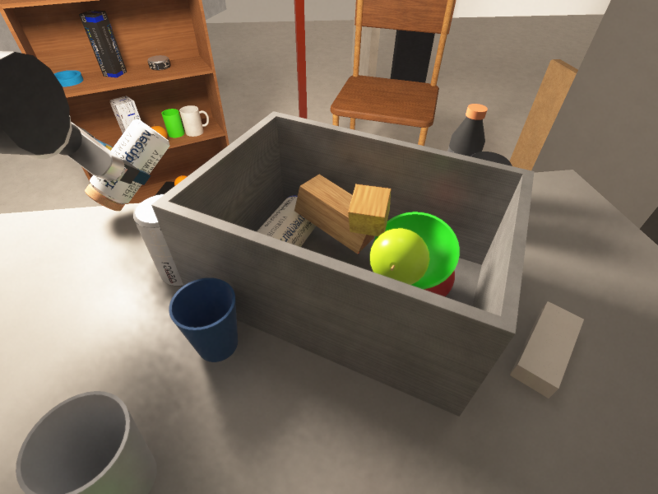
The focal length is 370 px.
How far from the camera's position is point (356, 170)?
0.564 m

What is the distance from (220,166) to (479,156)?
1.294 ft

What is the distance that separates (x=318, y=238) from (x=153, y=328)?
27.8 centimetres

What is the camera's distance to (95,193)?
586 millimetres

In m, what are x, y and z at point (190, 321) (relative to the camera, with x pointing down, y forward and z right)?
(0.090, 0.449, -0.168)

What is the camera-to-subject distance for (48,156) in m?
0.436

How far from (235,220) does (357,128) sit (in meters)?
2.026

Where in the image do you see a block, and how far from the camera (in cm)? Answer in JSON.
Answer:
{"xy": [329, 211], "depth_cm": 51.9}

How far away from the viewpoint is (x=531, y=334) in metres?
0.463

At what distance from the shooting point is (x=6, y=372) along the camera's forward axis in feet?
1.455

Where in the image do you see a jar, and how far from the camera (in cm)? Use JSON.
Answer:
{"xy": [135, 151], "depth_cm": 58.6}

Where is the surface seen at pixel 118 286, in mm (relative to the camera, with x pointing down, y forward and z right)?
(58, 539, -308)

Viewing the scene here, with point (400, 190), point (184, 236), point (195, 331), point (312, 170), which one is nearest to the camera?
point (195, 331)

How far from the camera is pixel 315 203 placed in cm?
52.8

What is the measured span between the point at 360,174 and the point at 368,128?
1.982 metres

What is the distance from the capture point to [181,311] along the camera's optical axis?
429 millimetres

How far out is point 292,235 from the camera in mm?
540

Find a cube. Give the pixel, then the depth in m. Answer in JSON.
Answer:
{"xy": [369, 210], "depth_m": 0.434}

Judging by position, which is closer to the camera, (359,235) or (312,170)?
(359,235)

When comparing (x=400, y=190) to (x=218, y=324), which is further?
(x=400, y=190)
